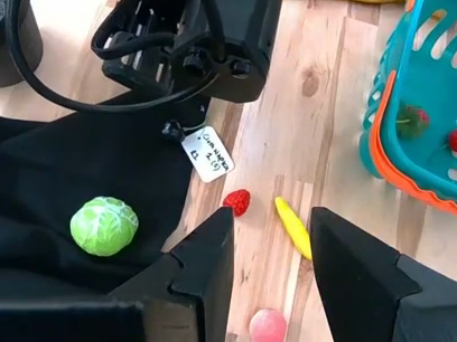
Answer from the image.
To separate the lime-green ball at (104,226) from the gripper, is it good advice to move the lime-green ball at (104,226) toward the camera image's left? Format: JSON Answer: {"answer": "yes"}
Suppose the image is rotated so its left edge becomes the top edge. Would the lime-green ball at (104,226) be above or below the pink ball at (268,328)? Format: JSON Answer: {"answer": "above"}
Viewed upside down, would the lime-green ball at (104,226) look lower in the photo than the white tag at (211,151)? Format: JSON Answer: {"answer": "no"}
